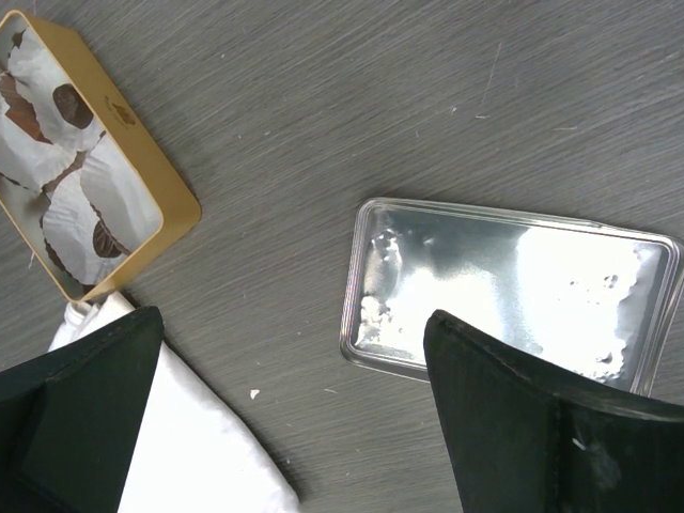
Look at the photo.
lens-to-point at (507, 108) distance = 29.4 cm
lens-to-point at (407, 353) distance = 33.6 cm
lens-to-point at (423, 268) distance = 32.3 cm
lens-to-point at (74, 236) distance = 35.8 cm
